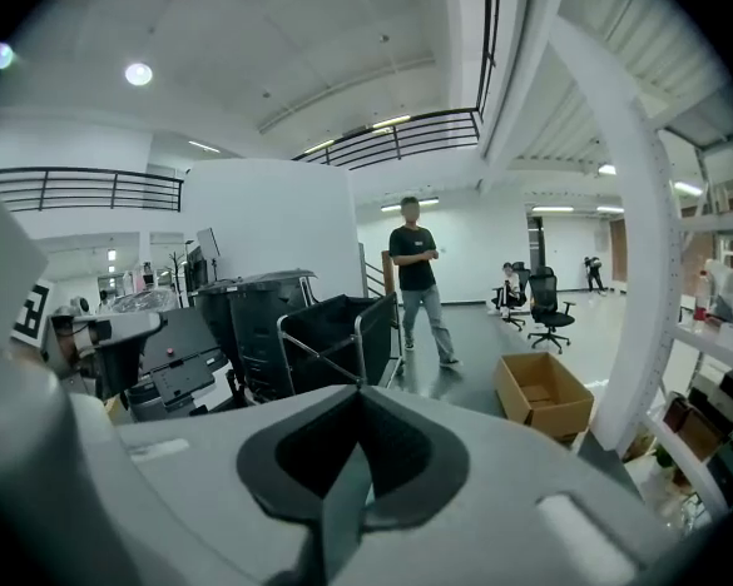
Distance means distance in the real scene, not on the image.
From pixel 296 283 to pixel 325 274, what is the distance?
530 mm

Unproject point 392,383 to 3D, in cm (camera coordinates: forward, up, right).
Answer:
(155.7, -79.1, 23.2)

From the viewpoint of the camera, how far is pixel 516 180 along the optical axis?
3.007m

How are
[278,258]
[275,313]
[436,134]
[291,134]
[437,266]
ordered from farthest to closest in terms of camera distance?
[291,134]
[437,266]
[436,134]
[278,258]
[275,313]

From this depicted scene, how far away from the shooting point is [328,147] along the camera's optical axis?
3211 mm

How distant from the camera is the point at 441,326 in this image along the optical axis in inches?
67.37

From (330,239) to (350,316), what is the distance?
744mm

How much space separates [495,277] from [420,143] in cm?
303.3

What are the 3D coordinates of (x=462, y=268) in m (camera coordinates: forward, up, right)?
(3.851, 0.526, 2.084)

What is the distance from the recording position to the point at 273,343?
1.109 meters

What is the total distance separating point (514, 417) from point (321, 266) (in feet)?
6.153

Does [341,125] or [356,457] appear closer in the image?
[356,457]

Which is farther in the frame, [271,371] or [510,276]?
[510,276]

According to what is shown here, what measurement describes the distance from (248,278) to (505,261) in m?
4.489

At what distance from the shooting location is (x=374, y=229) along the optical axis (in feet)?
14.352

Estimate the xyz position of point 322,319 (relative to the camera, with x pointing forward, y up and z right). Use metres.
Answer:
(1.375, -0.200, -0.324)

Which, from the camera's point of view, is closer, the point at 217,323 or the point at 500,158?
the point at 217,323

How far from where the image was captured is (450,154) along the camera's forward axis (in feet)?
8.362

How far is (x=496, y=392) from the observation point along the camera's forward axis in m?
1.217

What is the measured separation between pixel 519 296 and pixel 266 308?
382.8cm

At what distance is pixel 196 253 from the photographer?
220.2cm

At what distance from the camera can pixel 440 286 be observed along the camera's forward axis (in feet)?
13.341

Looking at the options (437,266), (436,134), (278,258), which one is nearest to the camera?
(278,258)
